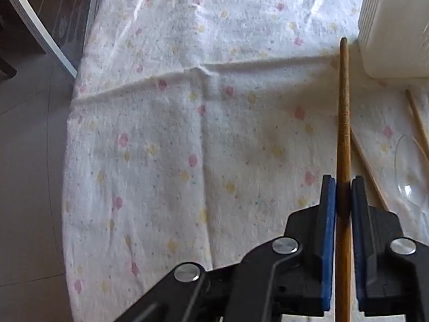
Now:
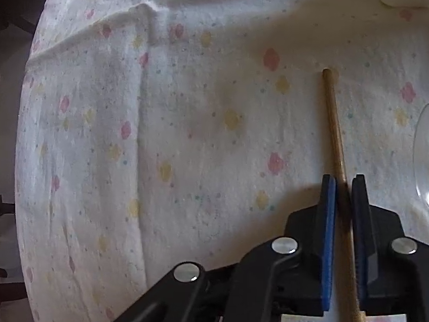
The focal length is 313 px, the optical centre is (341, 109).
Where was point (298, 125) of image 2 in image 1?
[322, 154]
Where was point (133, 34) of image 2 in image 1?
[189, 90]
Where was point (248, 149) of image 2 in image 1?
[291, 170]
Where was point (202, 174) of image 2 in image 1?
[259, 187]
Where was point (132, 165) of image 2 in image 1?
[200, 185]
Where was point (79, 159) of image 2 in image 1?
[145, 183]
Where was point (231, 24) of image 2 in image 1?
[269, 88]
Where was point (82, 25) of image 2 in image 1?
[134, 77]
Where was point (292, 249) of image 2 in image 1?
on the gripper
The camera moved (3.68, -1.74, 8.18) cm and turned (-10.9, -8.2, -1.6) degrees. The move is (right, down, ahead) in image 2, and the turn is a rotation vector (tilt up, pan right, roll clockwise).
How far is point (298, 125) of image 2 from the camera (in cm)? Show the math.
Same point in image 1: (322, 154)
Lens distortion: small
With the camera's turn undone = (322, 154) rotated by (10.9, 8.2, 1.6) degrees = (367, 94)
Parallax in x = 367 − 298 = 69 px
Pixels from centre = 367 − 341 = 26 px
Depth = (focal length × move right − pixels from centre × move ahead) / parallax = (313 × 3.68 − 26 × 8.18) / 69 = (1151.84 − 212.68) / 69 = 939.16 / 69 = 13.6 cm
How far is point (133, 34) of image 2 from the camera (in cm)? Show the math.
Same point in image 1: (189, 90)
Lens distortion: too large to triangulate
Depth by eye ≈ 15.1 cm
